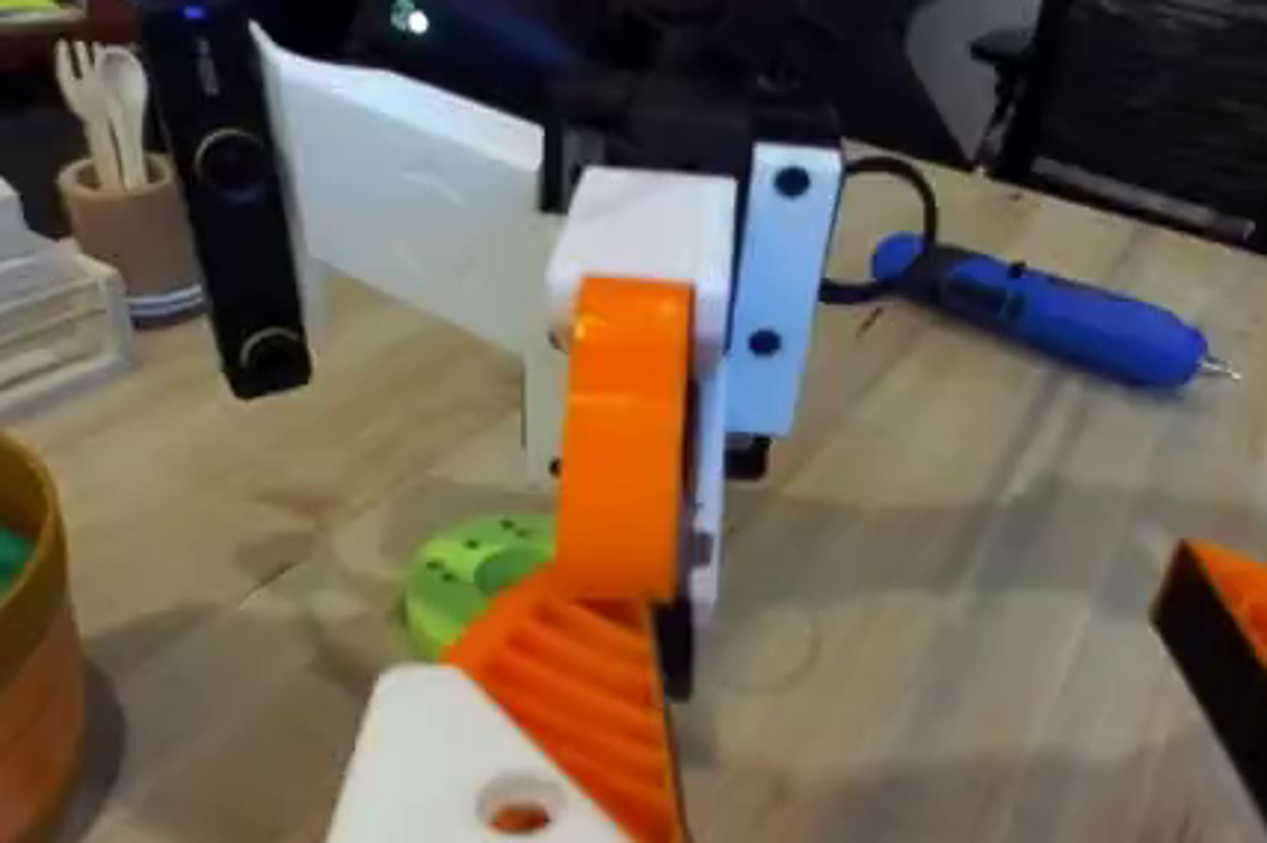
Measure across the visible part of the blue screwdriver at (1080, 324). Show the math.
Real size ≈ 23.7 cm
Edges: (873, 255), (1238, 377)
Size in pixels = √((1238 - 873)² + (377 - 255)²) = 385 px
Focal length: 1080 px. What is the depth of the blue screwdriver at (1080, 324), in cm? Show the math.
Distance = focal length · real size / size in pixels = 1080 · 23.7 / 385 = 66.5 cm
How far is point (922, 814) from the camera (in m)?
0.364
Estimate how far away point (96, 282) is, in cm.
49.5
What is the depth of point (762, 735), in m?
0.384
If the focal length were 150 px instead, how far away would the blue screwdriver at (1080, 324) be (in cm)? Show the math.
Distance = focal length · real size / size in pixels = 150 · 23.7 / 385 = 9.2 cm
